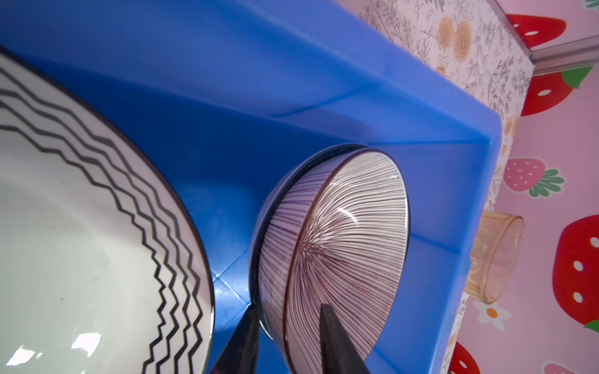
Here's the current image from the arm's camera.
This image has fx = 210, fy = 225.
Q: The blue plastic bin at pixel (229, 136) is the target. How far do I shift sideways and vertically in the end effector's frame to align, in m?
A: left by 0.037 meters / up by 0.059 meters
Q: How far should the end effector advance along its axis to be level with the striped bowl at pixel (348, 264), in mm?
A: around 46 millimeters
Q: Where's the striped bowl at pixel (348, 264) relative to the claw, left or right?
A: right
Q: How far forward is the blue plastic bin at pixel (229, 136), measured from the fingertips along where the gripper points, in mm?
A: around 74 millimeters
